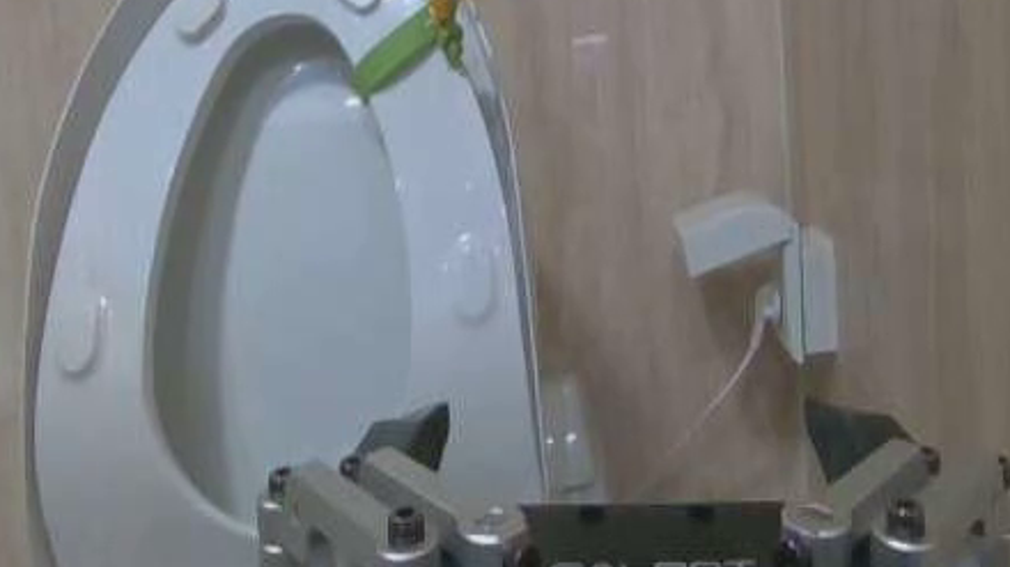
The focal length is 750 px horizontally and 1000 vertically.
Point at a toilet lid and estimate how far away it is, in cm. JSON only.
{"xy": [276, 265], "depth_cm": 62.1}
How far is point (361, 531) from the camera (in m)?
0.132
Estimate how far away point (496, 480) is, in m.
0.540
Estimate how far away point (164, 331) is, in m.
0.581
